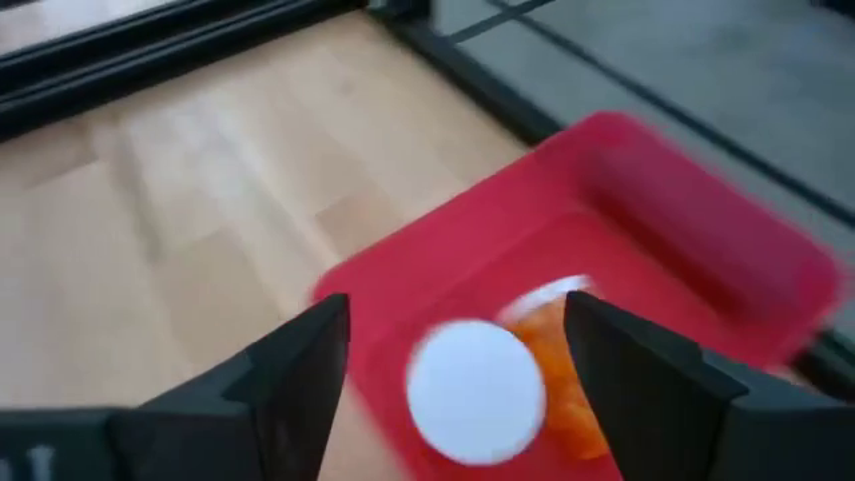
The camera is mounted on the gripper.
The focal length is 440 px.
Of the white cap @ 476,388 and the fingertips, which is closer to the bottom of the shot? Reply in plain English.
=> The white cap @ 476,388 is closer to the bottom edge than the fingertips.
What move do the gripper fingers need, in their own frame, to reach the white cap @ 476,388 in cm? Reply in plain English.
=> For the jaws to reach the white cap @ 476,388, they need to travel 0.6 cm to the right, 4.3 cm down and 2.5 cm forward.
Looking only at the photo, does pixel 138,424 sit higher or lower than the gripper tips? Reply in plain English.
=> In the photo, pixel 138,424 appears lower than the gripper tips.
